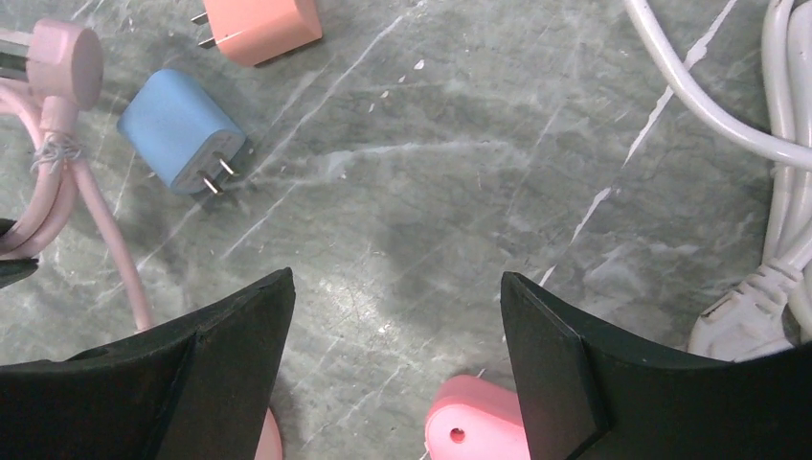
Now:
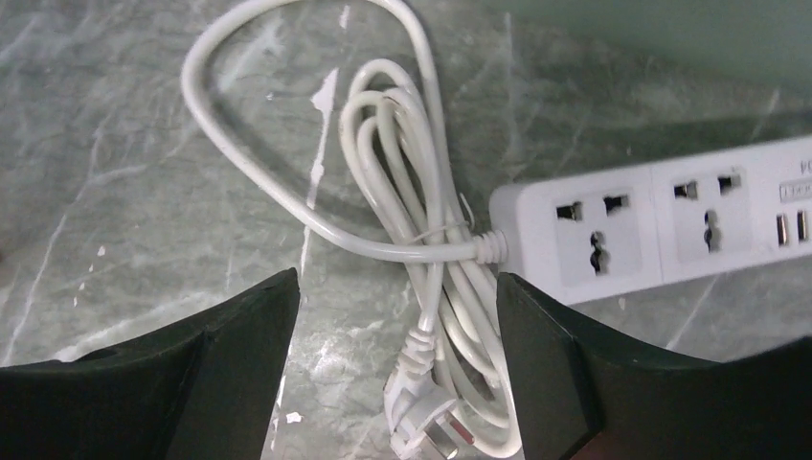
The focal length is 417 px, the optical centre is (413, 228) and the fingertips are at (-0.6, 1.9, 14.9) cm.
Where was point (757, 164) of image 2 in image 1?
out of view
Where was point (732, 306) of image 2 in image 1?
out of view
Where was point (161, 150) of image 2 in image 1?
out of view
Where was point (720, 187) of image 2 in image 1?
out of view
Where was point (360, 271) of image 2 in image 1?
[696, 182]
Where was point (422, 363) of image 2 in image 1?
[782, 303]
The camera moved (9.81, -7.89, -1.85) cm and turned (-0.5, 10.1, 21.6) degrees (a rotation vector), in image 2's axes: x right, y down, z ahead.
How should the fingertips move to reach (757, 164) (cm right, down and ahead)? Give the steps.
In image 1: out of view, so can't triangulate
Depth by eye ≈ 16.6 cm
Right of the camera ≈ 13.9 cm
Down from the camera ≈ -2.6 cm
Offset = (right, down, depth) - fingertips = (13.9, -2.6, 16.6) - (-0.6, 1.9, 14.9) = (14.5, -4.5, 1.7) cm
Between the fingers? no
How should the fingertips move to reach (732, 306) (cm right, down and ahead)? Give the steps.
In image 1: out of view, so can't triangulate
Depth by eye ≈ 20.9 cm
Right of the camera ≈ 16.2 cm
Down from the camera ≈ 4.0 cm
Offset = (right, down, depth) - fingertips = (16.2, 4.0, 20.9) - (-0.6, 1.9, 14.9) = (16.8, 2.1, 6.0) cm
Between the fingers? no
